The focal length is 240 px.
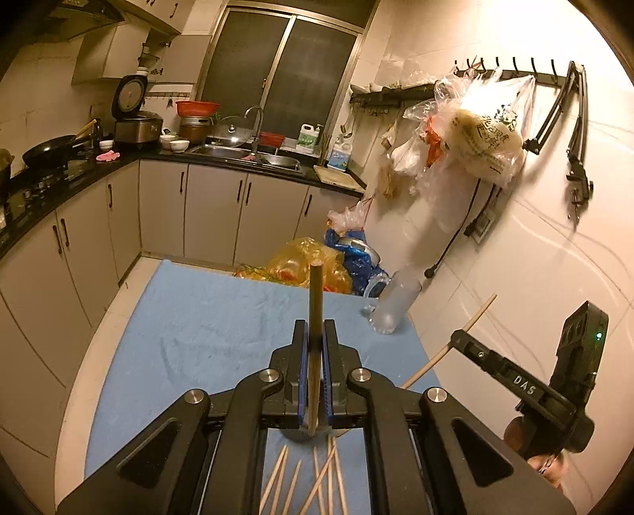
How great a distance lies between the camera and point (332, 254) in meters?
1.009

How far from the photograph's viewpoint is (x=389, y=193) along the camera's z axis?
106.9cm

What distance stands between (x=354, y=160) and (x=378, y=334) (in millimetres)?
1408

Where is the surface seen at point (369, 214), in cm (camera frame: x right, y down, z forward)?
(30.9, -28.2, 134.1)

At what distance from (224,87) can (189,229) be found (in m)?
1.147

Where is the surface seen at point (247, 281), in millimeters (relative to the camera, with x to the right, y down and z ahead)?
(-173, 43, 605)

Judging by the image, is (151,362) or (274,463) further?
(151,362)

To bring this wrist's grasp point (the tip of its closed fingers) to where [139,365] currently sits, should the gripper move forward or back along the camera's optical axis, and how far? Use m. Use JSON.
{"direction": "forward", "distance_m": 0.193}

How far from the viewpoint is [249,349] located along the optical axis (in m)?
0.447

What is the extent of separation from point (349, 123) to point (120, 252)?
1.825m

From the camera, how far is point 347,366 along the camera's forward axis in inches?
3.32

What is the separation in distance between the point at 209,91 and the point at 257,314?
1.855 meters

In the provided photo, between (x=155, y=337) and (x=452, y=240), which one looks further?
(x=452, y=240)

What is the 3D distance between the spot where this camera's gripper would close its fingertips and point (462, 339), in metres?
0.159

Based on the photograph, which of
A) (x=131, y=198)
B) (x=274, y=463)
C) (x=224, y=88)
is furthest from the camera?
(x=224, y=88)

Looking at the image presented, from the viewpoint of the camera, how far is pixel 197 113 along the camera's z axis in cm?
128.4

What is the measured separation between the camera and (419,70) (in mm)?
936

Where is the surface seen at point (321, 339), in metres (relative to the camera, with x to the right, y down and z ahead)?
(0.003, 0.036, 0.113)

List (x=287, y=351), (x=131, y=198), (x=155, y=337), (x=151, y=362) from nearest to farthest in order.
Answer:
(x=287, y=351) < (x=151, y=362) < (x=155, y=337) < (x=131, y=198)

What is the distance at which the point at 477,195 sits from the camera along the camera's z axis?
0.606 m

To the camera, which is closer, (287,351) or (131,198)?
(287,351)

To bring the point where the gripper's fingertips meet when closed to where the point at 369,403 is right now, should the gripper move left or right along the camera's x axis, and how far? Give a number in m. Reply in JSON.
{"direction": "right", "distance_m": 0.017}

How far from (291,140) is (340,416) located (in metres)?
2.029

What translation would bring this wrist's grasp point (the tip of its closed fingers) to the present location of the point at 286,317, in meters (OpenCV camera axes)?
(-0.065, 0.086, 0.420)

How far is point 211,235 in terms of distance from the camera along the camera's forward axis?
58.83 inches

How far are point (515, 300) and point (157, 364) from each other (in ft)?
2.614

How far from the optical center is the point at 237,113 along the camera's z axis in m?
1.581
